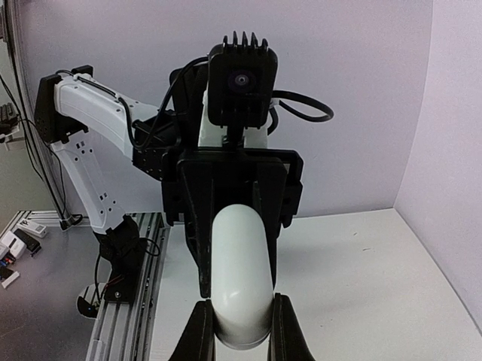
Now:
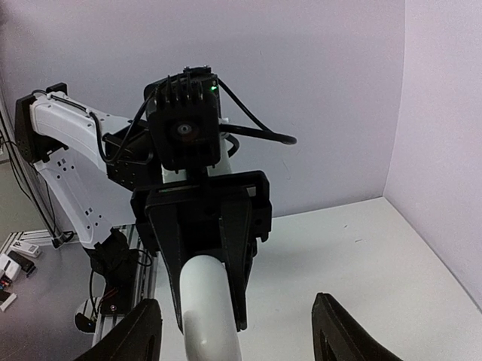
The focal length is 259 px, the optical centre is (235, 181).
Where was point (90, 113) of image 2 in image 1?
[119, 98]
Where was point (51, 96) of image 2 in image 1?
[78, 78]
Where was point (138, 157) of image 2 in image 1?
[167, 143]
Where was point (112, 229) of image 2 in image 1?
[125, 216]
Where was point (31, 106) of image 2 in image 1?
[56, 85]
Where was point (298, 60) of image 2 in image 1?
[323, 65]
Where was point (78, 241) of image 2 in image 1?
[88, 225]
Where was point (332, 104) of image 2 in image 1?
[352, 111]
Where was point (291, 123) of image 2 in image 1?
[311, 127]
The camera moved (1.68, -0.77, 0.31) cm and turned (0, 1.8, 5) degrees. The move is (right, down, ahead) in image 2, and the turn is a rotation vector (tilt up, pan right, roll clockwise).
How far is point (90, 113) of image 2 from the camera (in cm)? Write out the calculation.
Match in image 1: (119, 98)
Lens distortion: too large to triangulate
Estimated depth ≈ 29.8 cm
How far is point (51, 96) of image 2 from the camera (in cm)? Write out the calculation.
Match in image 1: (78, 78)
Lens distortion: too large to triangulate
Estimated depth ≈ 30.3 cm
